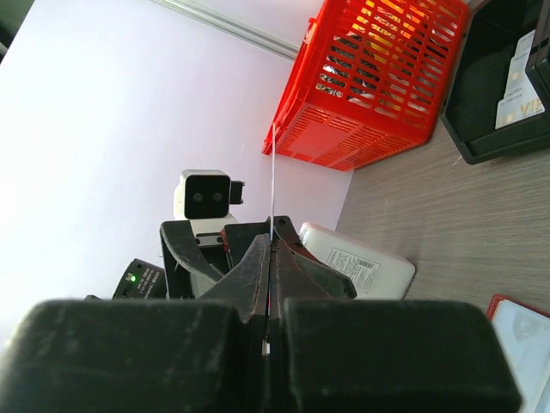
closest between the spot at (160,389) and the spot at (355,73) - the spot at (160,389)
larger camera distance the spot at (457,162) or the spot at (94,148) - the spot at (94,148)
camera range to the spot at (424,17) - 54 cm
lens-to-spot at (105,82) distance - 83 cm
